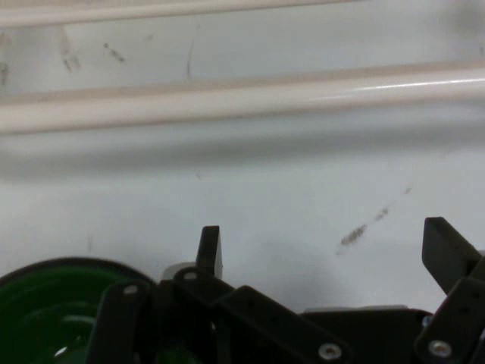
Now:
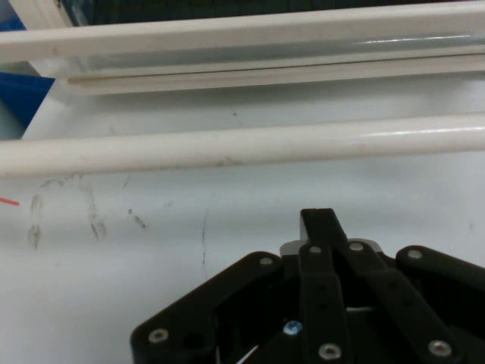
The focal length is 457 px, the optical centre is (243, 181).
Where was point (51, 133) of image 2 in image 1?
out of view
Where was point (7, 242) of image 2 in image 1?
out of view
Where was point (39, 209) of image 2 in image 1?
[5, 47]
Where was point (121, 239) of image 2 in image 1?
[96, 74]
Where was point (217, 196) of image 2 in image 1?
[202, 29]
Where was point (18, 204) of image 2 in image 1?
out of view
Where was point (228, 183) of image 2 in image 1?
[213, 17]
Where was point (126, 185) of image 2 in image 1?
[100, 21]
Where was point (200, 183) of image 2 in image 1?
[182, 18]
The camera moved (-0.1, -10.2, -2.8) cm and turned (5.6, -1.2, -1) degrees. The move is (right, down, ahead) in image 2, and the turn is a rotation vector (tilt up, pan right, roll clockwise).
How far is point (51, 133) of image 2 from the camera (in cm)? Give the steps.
Match in image 1: out of view, so can't triangulate
Depth by eye: about 47.2 cm
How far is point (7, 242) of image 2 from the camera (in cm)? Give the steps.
Match in image 1: out of view, so can't triangulate
Depth by eye: about 41.0 cm
